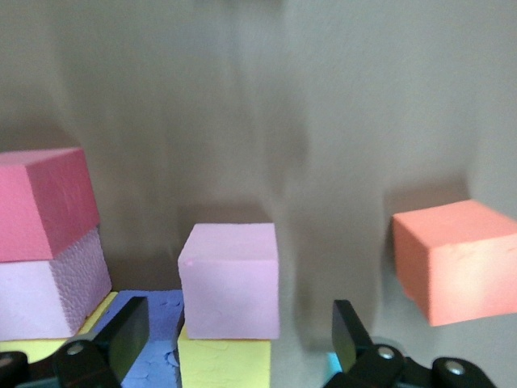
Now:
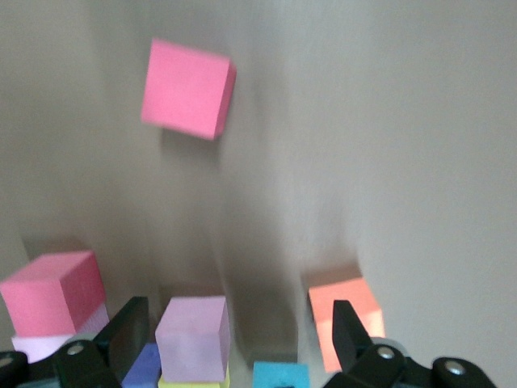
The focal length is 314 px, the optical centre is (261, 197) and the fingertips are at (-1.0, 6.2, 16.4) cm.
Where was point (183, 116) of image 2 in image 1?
out of view
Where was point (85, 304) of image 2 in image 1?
[68, 219]
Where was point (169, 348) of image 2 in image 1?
[195, 285]
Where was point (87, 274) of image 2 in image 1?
[72, 177]
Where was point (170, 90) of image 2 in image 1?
out of view
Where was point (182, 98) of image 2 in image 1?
out of view
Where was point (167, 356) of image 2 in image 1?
[193, 297]
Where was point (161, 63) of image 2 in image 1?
out of view
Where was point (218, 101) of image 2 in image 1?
out of view
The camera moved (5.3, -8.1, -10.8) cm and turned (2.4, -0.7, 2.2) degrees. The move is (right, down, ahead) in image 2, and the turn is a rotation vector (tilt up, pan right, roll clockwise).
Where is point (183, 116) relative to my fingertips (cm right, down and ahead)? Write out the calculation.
Same point in image 1: out of view, so can't triangulate
Estimated depth ≈ 24.3 cm
Right of the camera = (x - centre x) · depth / focal length = (183 - 261) · 24.3 / 314 = -6.0 cm
Down from the camera = (y - centre y) · depth / focal length = (116 - 197) · 24.3 / 314 = -6.3 cm
Offset = (right, down, depth) - fingertips = (-6.0, -6.3, 24.3) - (-1.0, 6.2, 16.4) = (-5.0, -12.5, 7.9) cm
Between the fingers? no
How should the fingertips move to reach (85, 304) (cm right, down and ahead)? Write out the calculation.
Same point in image 1: (68, 219)
Lens distortion: small
Corrected for the turn = (68, 219) rotated by (-2.4, 0.7, -2.2) degrees = (74, 239)
Disparity in y = 239 - 304 = -65 px
Pixels from centre = 239 - 197 = 42 px
Depth = (focal length · move down - pixels from centre · move ahead) / disparity = (314 · (-8.1) - 42 · (-10.8)) / (-65) = (-2543.4 - (-453.6)) / (-65) = -2089.8 / (-65) = 32.2 cm
Right of the camera ≈ -18.2 cm
Down from the camera ≈ 11.1 cm
Offset = (right, down, depth) - fingertips = (-18.2, 11.1, 32.2) - (-1.0, 6.2, 16.4) = (-17.2, 4.9, 15.8) cm
Between the fingers? no
